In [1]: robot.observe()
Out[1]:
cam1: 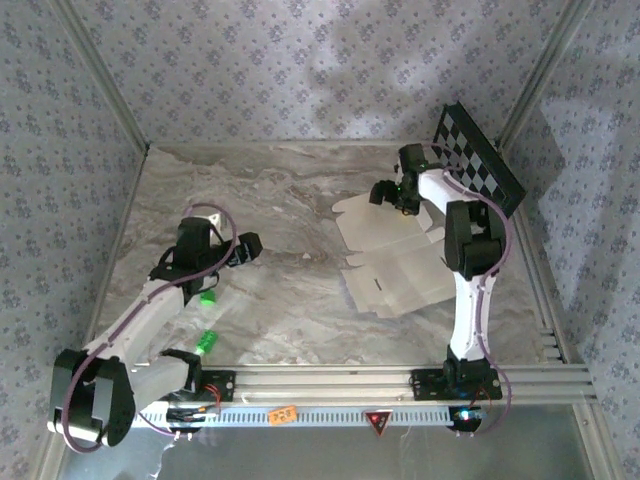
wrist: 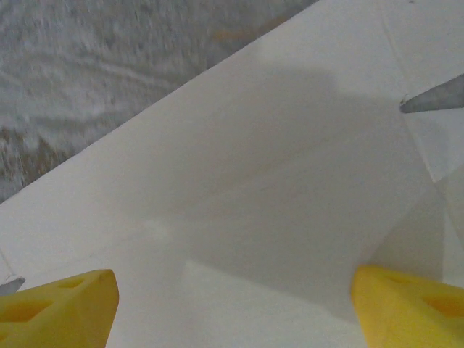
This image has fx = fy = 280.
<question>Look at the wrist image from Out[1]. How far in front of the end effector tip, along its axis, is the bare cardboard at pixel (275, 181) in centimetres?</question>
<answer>2.0</answer>
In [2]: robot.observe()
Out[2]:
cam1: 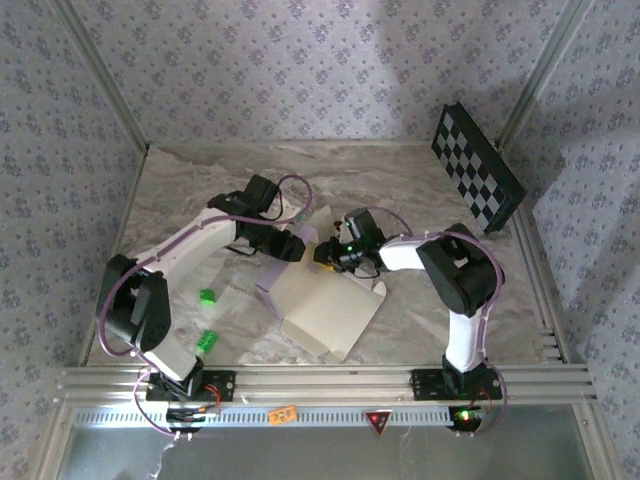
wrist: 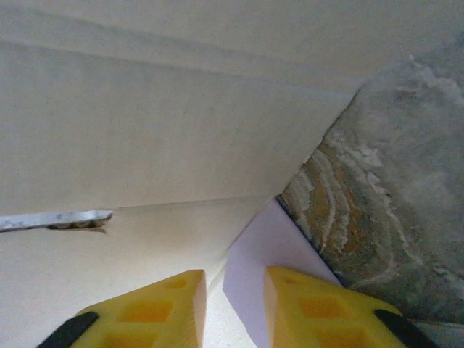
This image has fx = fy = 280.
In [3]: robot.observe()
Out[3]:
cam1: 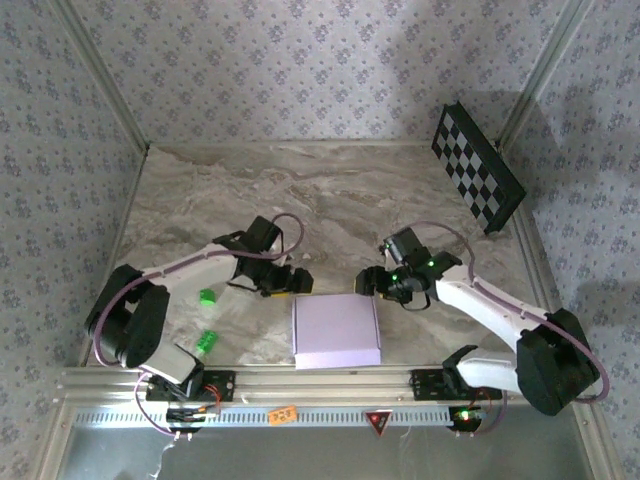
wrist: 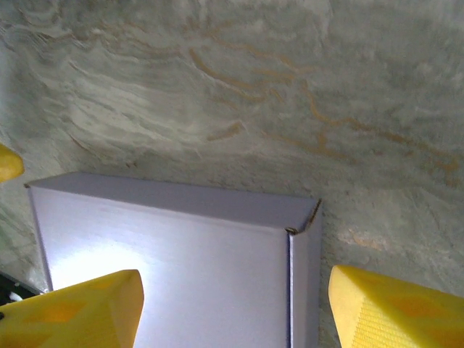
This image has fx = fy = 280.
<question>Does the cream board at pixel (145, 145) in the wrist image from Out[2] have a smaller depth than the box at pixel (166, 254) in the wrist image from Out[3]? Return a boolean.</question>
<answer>true</answer>
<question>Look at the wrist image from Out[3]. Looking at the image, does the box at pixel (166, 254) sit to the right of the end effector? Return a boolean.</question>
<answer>false</answer>
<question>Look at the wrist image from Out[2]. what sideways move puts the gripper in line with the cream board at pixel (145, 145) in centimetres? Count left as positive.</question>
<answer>+1.9</answer>
